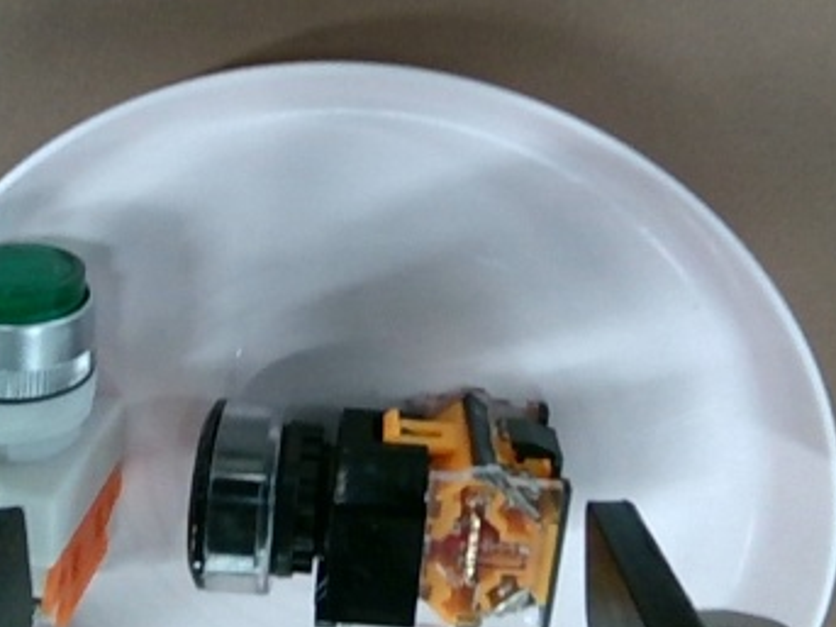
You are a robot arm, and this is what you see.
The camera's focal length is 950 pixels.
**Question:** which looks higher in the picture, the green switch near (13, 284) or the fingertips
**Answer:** The green switch near (13, 284) is higher in the picture.

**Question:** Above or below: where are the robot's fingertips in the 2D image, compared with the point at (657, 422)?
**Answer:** In the 2D image, the robot's fingertips are below the point at (657, 422).

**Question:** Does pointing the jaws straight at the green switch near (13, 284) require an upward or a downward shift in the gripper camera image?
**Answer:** Shift up.

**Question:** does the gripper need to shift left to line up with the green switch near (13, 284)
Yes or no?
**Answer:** yes

